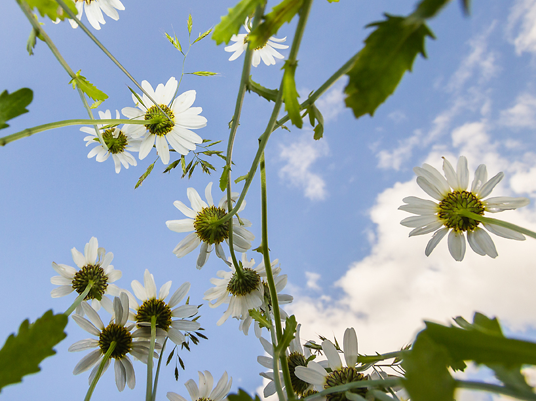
<question>depth of point (239, 292)
[1] 35.1 cm
[2] 18.1 cm</question>
<answer>2</answer>
<question>How far is the daisy flower at pixel (456, 202) from where the picture was taken?
[1] 17.1 cm
[2] 25.1 cm</question>
<answer>1</answer>
<question>Depth estimate for point (403, 52), please.
[1] 8.4 cm
[2] 5.3 cm
[3] 3.3 cm</question>
<answer>1</answer>
<question>What's the straight distance from point (403, 52) over to the daisy flower at pixel (456, 202)?
[1] 1.3 cm
[2] 11.1 cm
[3] 5.4 cm
[4] 2.6 cm</question>
<answer>2</answer>
